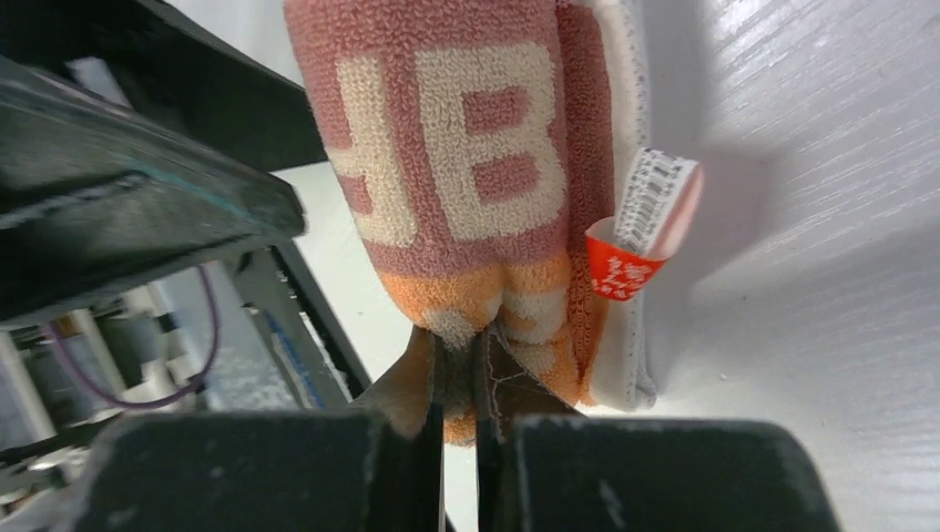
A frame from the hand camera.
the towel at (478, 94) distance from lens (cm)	9
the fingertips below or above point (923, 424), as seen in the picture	above
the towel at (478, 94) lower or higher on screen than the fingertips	higher
